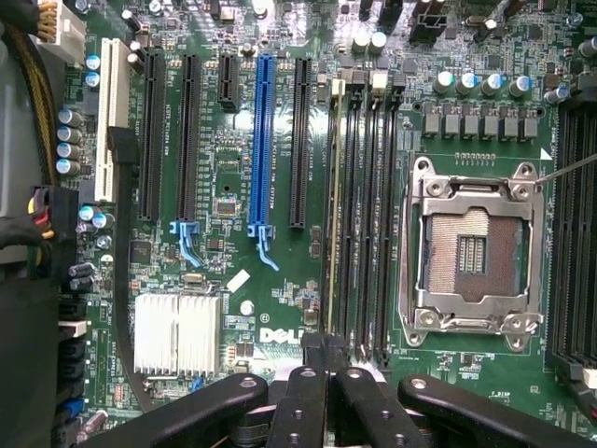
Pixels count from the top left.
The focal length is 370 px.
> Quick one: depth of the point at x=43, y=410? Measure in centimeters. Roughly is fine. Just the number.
18
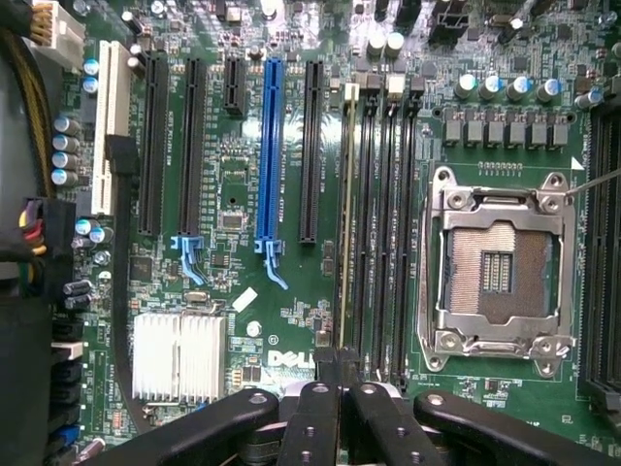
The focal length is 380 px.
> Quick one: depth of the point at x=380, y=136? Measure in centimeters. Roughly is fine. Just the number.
19
